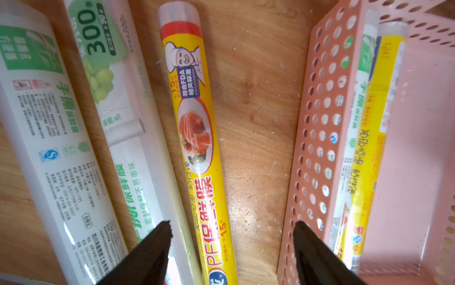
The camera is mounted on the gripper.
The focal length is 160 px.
Need the left-right offset of the shallow pink perforated plastic basket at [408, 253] wrt the fingertips.
Options: right: 10.8 inches | left: 10.8 inches
right: 10.8 inches
fingertips to the shallow pink perforated plastic basket, forward component along the tool axis only?
Options: 3.1 inches | 1.8 inches | 5.4 inches | 1.1 inches
3.1 inches
